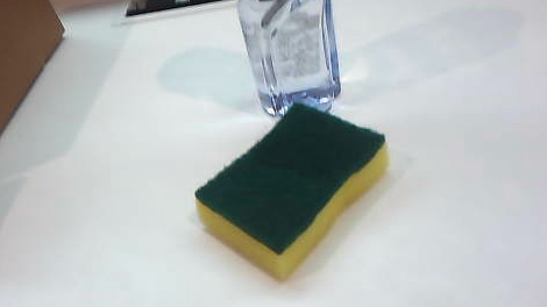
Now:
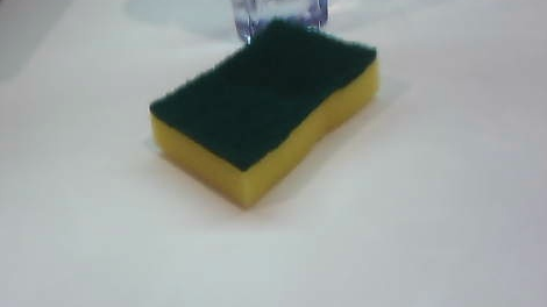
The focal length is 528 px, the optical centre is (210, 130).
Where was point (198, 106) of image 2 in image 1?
[235, 192]
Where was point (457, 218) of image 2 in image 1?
[459, 289]
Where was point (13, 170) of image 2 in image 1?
[79, 245]
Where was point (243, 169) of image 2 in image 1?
[279, 252]
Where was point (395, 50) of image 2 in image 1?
[402, 124]
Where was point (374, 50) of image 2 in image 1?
[382, 135]
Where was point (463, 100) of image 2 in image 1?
[463, 174]
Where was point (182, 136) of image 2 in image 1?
[224, 220]
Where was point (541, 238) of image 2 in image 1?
out of view
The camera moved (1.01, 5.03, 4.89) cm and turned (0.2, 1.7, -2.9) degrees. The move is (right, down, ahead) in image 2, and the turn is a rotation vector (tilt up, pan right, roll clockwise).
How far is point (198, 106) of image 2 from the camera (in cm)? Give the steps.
Same point in image 1: (235, 192)
Lens distortion: small
Without the rotation = (235, 192) rotated by (-0.2, -1.7, 2.9) degrees = (216, 195)
Shift in y = 195 - 106 = 89 px
Pixels from centre = 195 - 130 = 65 px
Depth = (focal length × move down - pixels from centre × move ahead) / shift = (528 × 5.03 - 65 × 4.89) / 89 = (2655.84 - 317.85) / 89 = 2337.99 / 89 = 26.3 cm
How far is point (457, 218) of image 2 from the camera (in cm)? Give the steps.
Same point in image 1: (459, 289)
Lens distortion: small
Without the rotation = (459, 289) rotated by (-0.2, -1.7, 2.9) degrees = (432, 301)
Shift in y = 301 - 218 = 83 px
Pixels from centre = 301 - 130 = 171 px
Depth = (focal length × move down - pixels from centre × move ahead) / shift = (528 × 5.03 - 171 × 4.89) / 83 = (2655.84 - 836.19) / 83 = 1819.65 / 83 = 21.9 cm
